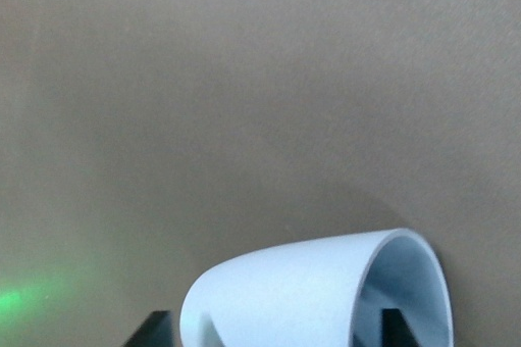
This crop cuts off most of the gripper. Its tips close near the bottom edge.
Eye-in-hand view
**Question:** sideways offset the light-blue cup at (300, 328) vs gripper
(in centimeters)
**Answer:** Right: 1.0 centimetres.

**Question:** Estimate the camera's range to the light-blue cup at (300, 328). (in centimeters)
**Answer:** Around 12.5 centimetres.

